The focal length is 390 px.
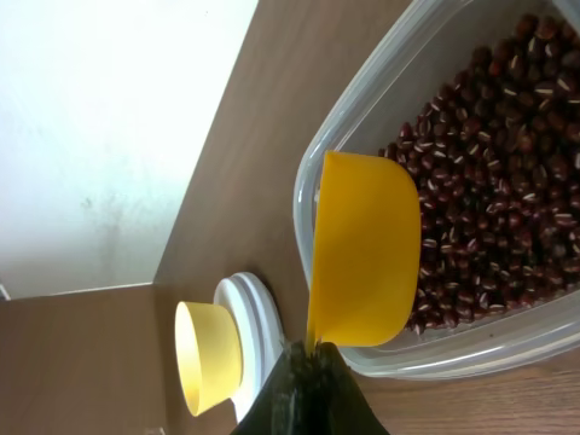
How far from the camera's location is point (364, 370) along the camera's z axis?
0.17 metres

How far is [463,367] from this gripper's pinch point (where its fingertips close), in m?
0.06

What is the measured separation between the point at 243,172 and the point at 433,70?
0.37 metres

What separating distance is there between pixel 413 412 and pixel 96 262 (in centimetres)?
94.5

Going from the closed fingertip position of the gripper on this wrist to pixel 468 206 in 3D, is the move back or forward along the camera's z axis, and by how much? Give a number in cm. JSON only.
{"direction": "forward", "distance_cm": 6.6}

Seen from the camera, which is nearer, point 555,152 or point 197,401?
point 555,152

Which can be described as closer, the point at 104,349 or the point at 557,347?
the point at 557,347

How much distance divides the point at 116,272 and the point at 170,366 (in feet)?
0.97

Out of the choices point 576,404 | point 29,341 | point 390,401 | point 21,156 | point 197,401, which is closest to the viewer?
point 576,404

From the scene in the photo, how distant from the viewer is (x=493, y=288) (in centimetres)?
15.7

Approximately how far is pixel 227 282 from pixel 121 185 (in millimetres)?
384

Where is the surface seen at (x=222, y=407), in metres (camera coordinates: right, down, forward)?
(-0.103, 0.296, 0.616)

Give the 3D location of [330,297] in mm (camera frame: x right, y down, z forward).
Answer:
(11, 22, 105)

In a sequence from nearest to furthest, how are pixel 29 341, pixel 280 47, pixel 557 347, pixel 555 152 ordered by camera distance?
pixel 557 347
pixel 555 152
pixel 280 47
pixel 29 341

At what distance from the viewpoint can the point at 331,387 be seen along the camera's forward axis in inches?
2.73

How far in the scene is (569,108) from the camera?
12.0cm

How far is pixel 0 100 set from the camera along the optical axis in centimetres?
50.0

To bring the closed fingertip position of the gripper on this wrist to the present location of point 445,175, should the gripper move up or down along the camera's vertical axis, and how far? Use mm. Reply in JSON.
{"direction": "up", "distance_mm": 53}

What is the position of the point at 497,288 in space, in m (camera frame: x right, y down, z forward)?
(0.085, 0.029, 0.156)

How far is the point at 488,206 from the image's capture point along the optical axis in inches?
6.08

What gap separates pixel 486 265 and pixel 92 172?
2.171 feet

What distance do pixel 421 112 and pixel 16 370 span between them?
1209 mm

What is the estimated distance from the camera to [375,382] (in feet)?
0.91

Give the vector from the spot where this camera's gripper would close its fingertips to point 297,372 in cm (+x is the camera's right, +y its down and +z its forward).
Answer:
(-0.5, -0.5, -1.9)

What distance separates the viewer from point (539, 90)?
126 mm

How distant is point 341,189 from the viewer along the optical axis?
0.367 ft

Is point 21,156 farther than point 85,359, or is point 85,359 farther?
point 85,359
